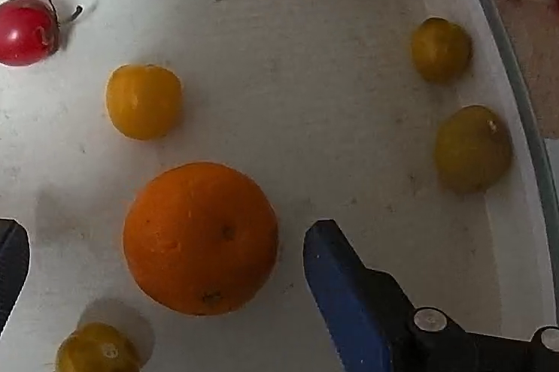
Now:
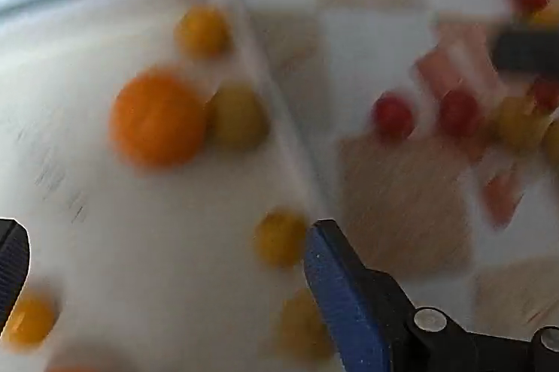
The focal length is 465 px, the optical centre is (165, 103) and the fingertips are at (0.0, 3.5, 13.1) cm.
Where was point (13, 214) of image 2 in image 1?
out of view
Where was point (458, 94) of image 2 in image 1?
out of view
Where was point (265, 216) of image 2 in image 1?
[425, 23]
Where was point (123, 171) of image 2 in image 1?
out of view
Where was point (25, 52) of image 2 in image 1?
out of view
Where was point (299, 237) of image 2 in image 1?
[463, 53]
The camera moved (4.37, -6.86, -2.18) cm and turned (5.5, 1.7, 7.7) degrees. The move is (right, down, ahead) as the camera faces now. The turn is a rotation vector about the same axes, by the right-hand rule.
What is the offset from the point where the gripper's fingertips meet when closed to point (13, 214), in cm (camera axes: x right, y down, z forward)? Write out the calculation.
Match in image 1: out of view, so can't triangulate
Depth: about 18.0 cm
Right of the camera: about -6.2 cm
Down from the camera: about 4.6 cm
From the fingertips = (right, down, depth) - fingertips = (-6.2, 4.6, 18.0) - (0.0, 3.5, 13.1) = (-6.2, 1.1, 4.9) cm
Between the fingers? no
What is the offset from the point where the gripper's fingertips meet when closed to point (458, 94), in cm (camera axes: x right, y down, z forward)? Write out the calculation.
Match in image 1: out of view, so can't triangulate
Depth: about 18.0 cm
Right of the camera: about 13.2 cm
Down from the camera: about -0.4 cm
From the fingertips = (right, down, depth) - fingertips = (13.2, -0.4, 18.0) - (0.0, 3.5, 13.1) = (13.2, -3.9, 4.9) cm
Between the fingers? no
